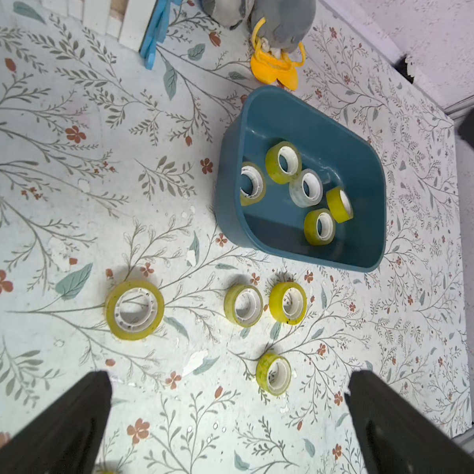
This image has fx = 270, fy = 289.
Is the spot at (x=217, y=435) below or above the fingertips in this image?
below
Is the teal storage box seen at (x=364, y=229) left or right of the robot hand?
right
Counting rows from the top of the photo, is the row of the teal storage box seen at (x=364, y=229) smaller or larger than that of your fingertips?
smaller
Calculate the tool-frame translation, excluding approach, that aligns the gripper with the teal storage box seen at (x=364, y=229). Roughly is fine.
7 inches to the right and 3 inches down
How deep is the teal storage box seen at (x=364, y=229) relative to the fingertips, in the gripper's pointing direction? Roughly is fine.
11 inches
